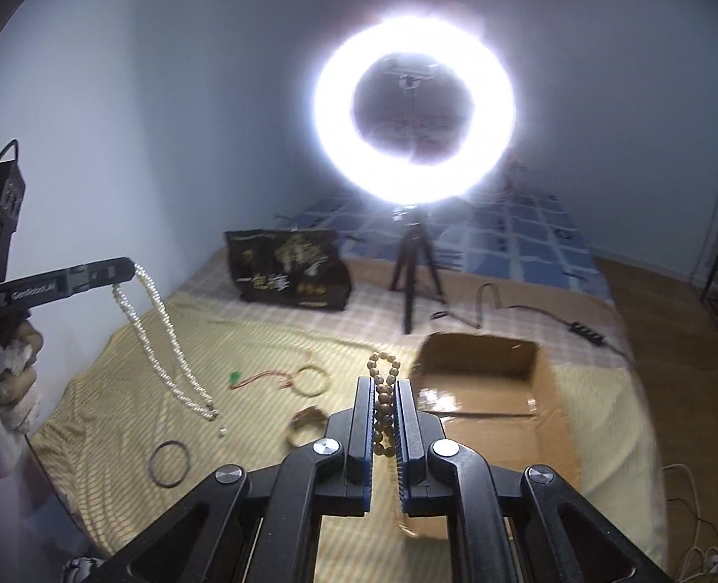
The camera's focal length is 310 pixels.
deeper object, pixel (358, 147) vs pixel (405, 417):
pixel (358, 147)
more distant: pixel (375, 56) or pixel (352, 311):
pixel (352, 311)
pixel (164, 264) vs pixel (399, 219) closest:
pixel (399, 219)
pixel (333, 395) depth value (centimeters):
41
